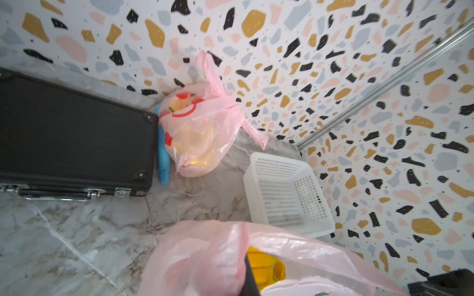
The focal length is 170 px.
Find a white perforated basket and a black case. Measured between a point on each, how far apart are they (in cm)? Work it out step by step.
White perforated basket: at (282, 194), depth ≈ 67.4 cm
Black case: at (72, 138), depth ≈ 31.7 cm
Gap across the image ≈ 53.6 cm
Depth gap = 67.4 - 31.7 = 35.7 cm
Distance = √(gap across the image² + depth gap²) = √(53.6² + 35.7²) = 64.4 cm
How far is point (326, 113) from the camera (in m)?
0.79
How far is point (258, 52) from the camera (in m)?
0.50
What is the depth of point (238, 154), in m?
0.65
